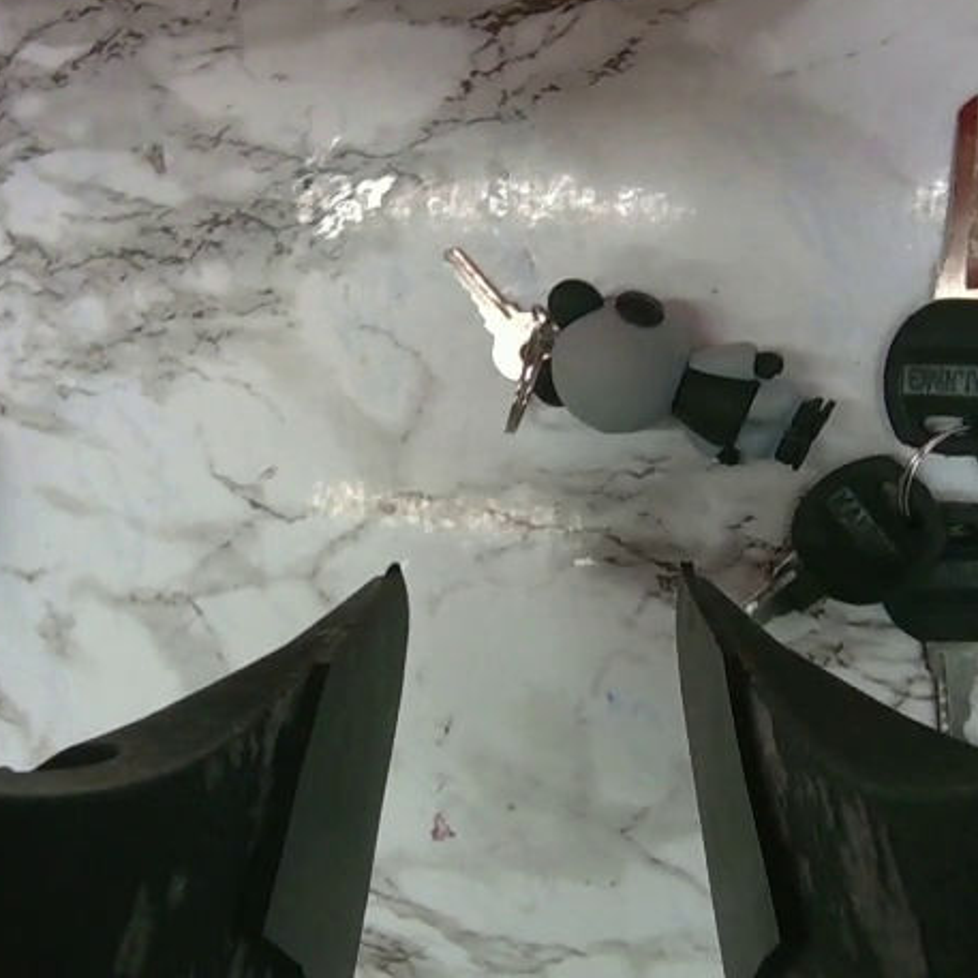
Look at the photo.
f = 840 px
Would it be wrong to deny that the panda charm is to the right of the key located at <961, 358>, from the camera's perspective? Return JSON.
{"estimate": "no"}
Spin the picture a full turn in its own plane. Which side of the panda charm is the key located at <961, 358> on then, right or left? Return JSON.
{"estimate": "right"}
